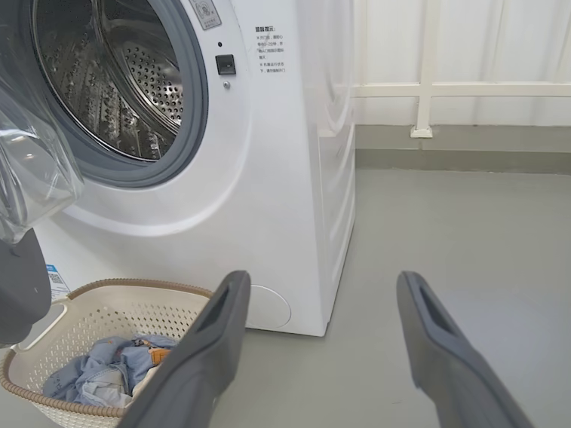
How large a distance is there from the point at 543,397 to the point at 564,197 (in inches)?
26.00

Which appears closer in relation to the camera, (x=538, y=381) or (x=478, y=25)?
(x=538, y=381)

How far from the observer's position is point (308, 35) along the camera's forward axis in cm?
40.6

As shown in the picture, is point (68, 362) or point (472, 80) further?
point (472, 80)

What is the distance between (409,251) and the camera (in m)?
0.831

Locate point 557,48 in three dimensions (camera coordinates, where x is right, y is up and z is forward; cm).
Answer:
(78.3, 48.0, 102.4)

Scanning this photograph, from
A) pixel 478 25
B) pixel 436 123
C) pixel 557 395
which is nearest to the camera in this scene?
pixel 557 395

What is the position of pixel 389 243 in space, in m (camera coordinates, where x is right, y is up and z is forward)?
(0.243, -0.067, 0.867)

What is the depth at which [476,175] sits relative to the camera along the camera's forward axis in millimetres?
1108

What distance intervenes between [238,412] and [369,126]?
3.490ft

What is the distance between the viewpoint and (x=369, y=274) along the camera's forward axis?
77.6cm

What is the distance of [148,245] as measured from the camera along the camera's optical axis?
60.7cm

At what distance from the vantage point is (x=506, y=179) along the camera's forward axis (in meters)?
1.071

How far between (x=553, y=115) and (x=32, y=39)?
142.3cm

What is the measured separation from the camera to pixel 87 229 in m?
0.625

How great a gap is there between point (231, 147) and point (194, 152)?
0.196 ft

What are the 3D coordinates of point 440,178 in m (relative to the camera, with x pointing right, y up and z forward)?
(0.472, 0.110, 1.117)

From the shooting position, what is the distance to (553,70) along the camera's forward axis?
1055 millimetres

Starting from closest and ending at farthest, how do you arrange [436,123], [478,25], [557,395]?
[557,395] → [478,25] → [436,123]

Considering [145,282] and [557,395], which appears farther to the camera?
[145,282]

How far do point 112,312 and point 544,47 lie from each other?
129.0 cm

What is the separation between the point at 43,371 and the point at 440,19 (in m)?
1.269

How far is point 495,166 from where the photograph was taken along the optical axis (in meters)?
1.115
